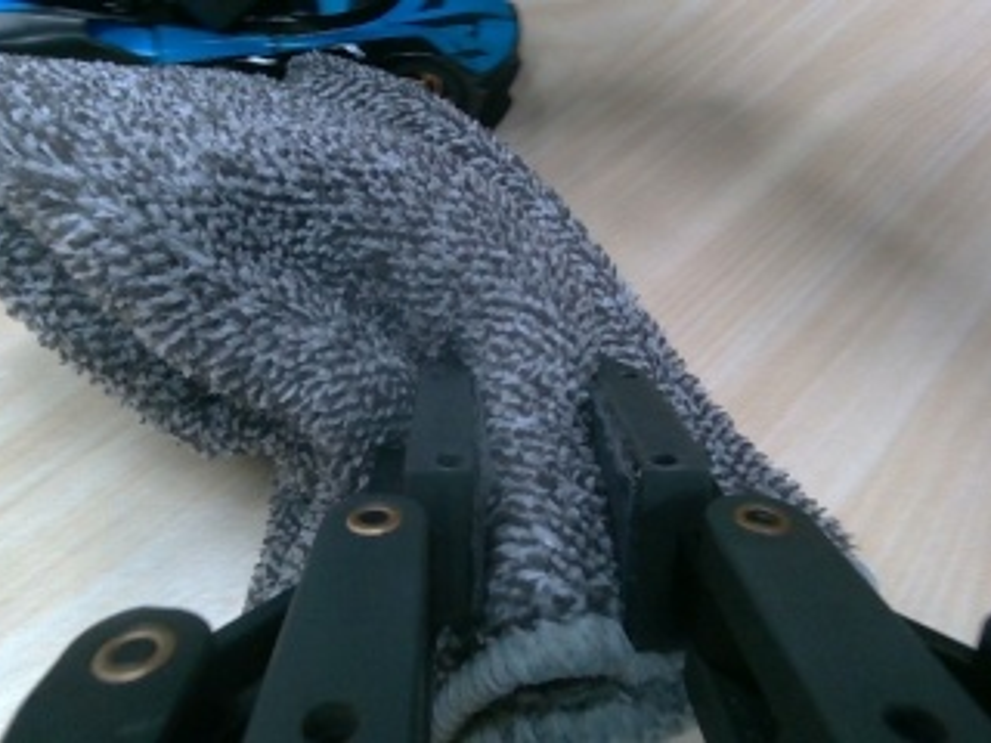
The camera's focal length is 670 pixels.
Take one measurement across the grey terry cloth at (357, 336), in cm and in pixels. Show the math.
Real span ≈ 6.6 cm
Opposite edges: (223, 454), (538, 179)
Apparent span = √((538 − 223)² + (454 − 179)²) = 418 px
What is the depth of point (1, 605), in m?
0.10
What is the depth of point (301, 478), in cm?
9.3
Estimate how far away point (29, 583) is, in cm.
10.7
